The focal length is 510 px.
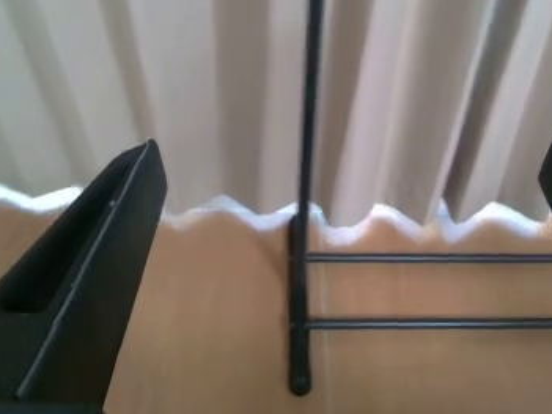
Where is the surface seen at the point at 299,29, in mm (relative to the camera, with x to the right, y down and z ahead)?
(43, -317, 904)

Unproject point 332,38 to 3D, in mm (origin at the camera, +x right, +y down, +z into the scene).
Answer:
(104, -305, 916)

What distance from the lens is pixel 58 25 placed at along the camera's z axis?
0.947 metres

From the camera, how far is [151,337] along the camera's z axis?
1.005m

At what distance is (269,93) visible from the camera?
38.97 inches

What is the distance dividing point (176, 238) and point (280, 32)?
53.5cm

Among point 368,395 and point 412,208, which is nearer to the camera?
point 368,395

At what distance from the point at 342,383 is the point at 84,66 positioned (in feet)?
2.492

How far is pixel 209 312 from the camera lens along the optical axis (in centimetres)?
104.7

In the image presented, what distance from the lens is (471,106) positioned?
3.213 feet

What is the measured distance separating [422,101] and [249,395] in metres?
0.641

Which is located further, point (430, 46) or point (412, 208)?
point (412, 208)

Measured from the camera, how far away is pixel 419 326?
39.68 inches

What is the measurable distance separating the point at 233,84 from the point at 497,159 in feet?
1.932

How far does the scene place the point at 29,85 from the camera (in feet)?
3.424

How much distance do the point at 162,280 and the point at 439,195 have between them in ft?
2.051

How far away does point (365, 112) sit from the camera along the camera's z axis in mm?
999

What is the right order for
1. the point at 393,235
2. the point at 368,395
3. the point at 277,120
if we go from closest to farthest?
the point at 368,395 → the point at 277,120 → the point at 393,235

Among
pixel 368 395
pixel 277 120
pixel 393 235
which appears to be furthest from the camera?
pixel 393 235

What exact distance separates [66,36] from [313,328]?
0.712 m

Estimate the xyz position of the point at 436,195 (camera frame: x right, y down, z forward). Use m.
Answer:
(0.357, -0.025, 1.121)

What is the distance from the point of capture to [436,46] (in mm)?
926

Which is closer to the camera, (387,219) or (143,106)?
(143,106)
